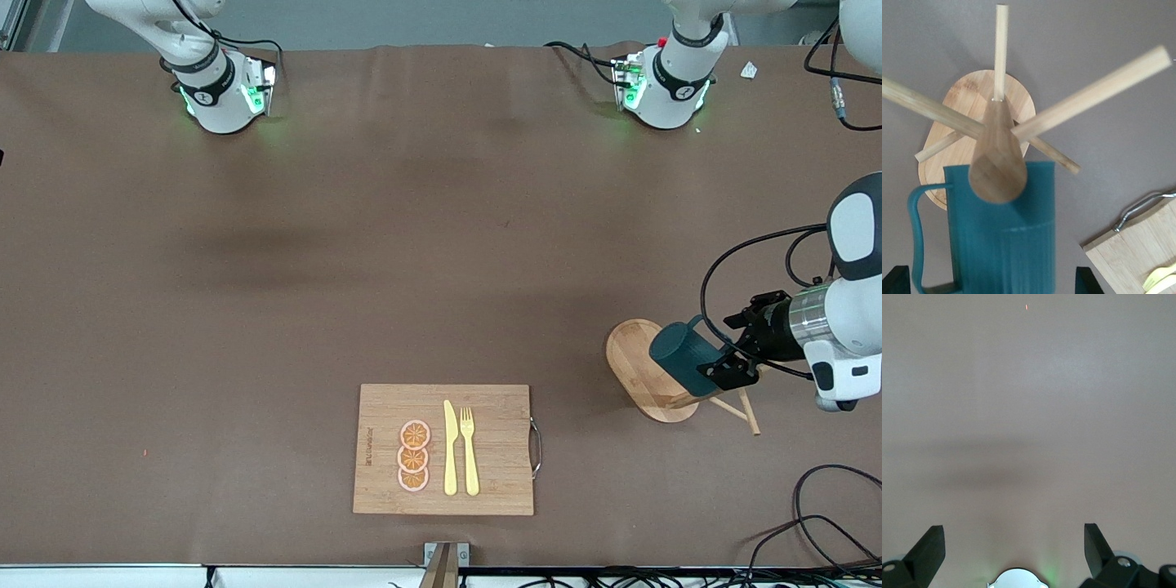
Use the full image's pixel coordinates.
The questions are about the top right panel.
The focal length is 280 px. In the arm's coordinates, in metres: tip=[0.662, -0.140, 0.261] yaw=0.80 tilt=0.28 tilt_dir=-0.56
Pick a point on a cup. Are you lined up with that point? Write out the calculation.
Cup: pixel (1004, 245)
Spot straight below the gripper: (992, 279)
Offset right in the image ≈ 0.007 m
Offset up in the image ≈ 0.020 m
Image right, in the arm's axes = (cos(yaw), sin(yaw)) = (cos(0.80), sin(0.80)) = (0.697, 0.717)
Image up, in the arm's axes = (-sin(yaw), cos(yaw)) = (-0.717, 0.697)
Move = offset right × image right + offset up × image up = 0.007 × (0.697, 0.717) + 0.020 × (-0.717, 0.697) = (-0.009, 0.019) m
Goal = tip + move = (0.662, -0.140) + (-0.009, 0.019) = (0.653, -0.121) m
Distance to move = √((-0.009)² + 0.019²) = 0.021 m
Lined up (within 0.02 m)? 0.021 ≥ 0.02, so no
